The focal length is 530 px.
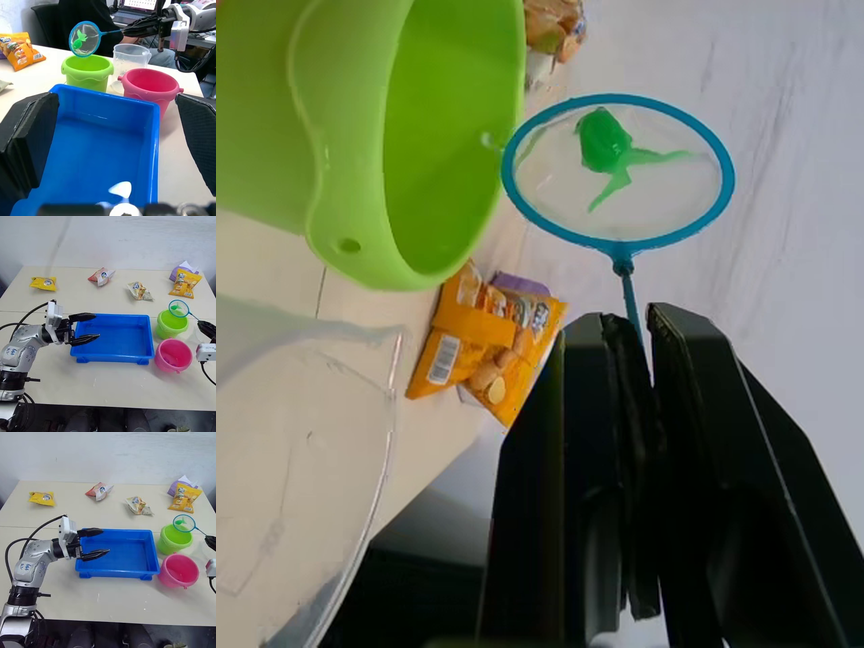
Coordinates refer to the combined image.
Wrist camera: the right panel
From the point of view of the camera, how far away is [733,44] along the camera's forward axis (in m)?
0.640

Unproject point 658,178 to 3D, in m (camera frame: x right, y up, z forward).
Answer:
(0.041, 0.051, 0.183)

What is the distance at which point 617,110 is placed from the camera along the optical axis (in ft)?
0.645

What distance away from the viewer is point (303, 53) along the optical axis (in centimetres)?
12.0

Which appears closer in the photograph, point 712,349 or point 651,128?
point 712,349

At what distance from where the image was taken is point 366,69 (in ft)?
0.390

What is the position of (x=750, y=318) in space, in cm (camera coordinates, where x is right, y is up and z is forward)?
(27.7, 0.8, 68.2)

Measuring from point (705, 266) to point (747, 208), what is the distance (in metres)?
0.090

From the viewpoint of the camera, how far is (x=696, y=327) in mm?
77

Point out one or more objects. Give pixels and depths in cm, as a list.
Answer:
- small green fish (605,141): 19.0 cm

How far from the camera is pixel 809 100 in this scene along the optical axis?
24.99 inches

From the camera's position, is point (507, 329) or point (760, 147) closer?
point (507, 329)

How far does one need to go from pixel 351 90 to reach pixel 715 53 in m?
0.648

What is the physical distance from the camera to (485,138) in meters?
0.228

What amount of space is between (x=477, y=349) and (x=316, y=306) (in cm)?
18.8

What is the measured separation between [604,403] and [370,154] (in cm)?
9.8

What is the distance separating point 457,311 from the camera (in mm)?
443

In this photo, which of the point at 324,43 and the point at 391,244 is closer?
the point at 324,43
